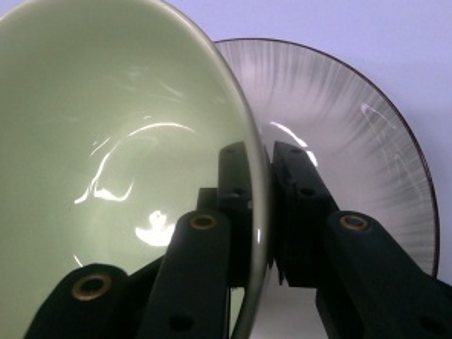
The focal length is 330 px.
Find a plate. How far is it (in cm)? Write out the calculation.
Position in the image: (355, 154)
Opposite edges: (216, 43), (434, 202)
Apparent span = √((434 − 216)² + (202 − 43)²) = 270 px
Real span ≈ 12.9 cm
Distance from the camera = focal length × real span / apparent span = 330 × 12.9 / 270 = 15.8 cm
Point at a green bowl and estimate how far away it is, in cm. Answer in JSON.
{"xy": [72, 162], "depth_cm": 17.8}
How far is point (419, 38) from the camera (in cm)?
18.0
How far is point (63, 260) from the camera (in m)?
0.17
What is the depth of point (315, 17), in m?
0.21
